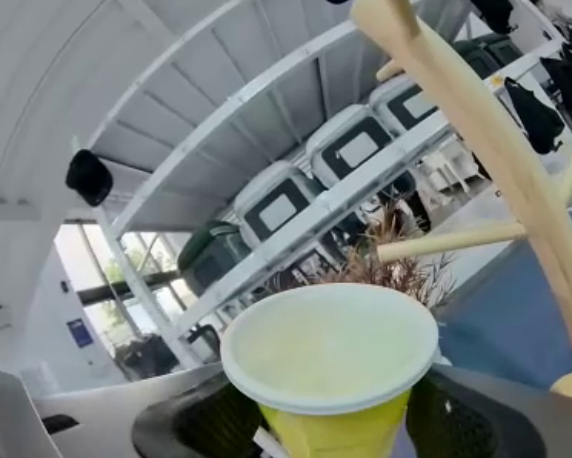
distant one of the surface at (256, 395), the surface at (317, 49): surface at (317, 49)
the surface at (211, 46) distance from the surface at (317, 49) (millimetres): 505
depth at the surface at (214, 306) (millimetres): 680
